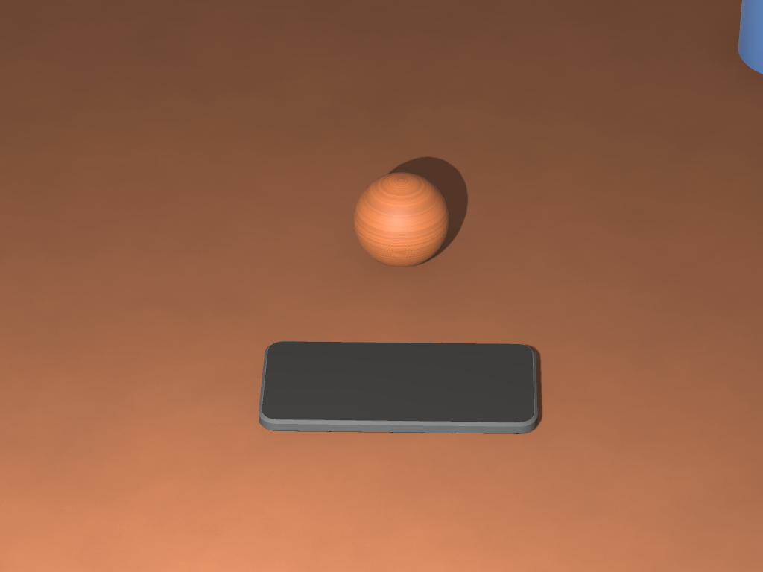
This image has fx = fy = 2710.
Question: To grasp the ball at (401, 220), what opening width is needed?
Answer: 0.06 meters.

